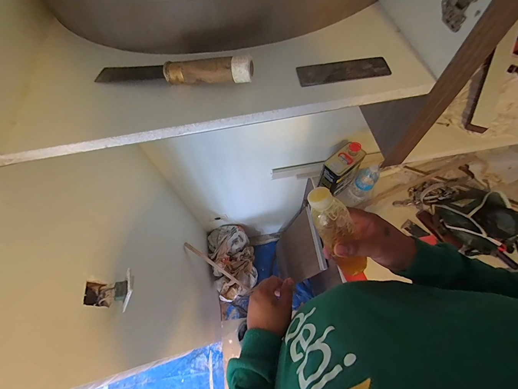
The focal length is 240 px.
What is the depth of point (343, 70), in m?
0.361
